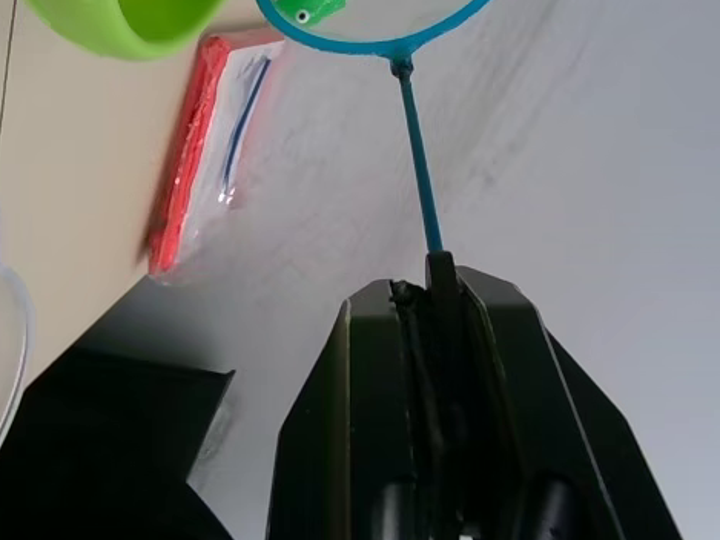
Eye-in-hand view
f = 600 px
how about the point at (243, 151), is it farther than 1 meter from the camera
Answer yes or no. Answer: no
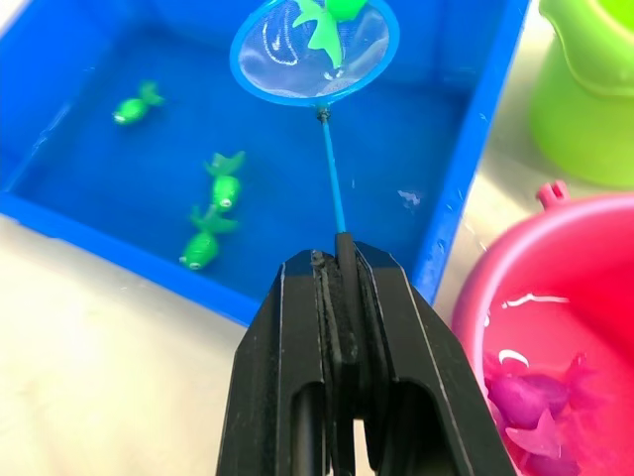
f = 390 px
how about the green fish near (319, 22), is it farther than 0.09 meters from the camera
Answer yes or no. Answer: yes
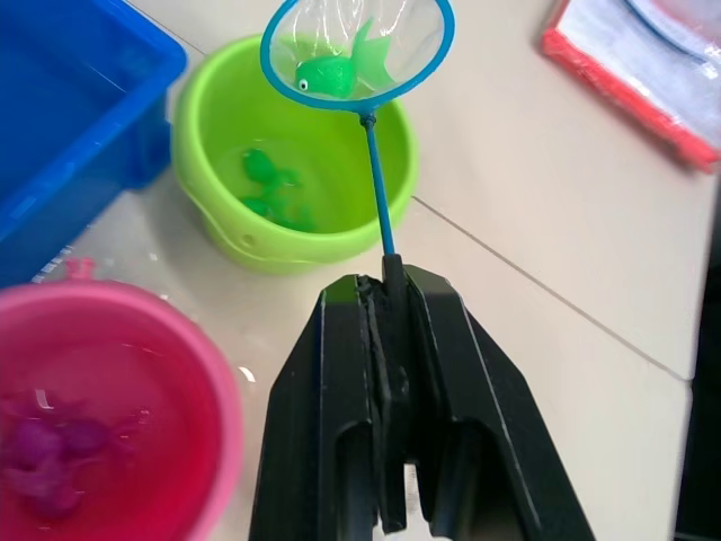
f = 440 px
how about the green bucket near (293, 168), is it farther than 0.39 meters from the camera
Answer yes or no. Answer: no
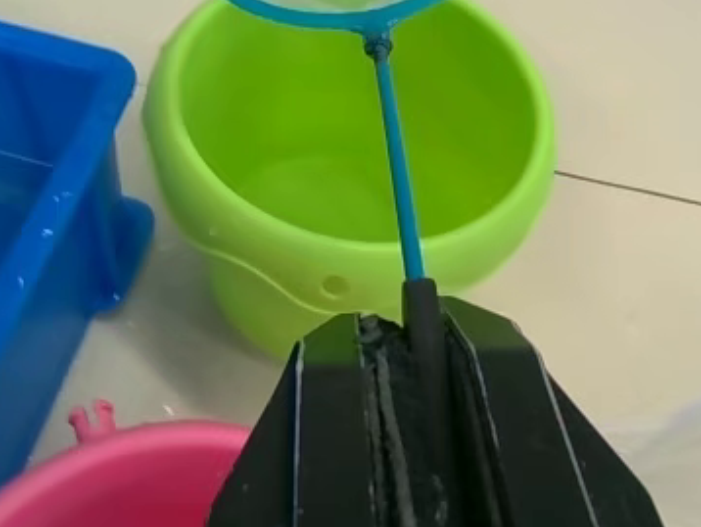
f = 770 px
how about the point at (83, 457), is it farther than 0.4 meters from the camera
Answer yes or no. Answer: no
